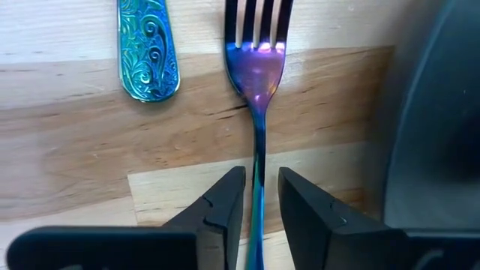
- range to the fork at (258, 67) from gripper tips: 1.9in
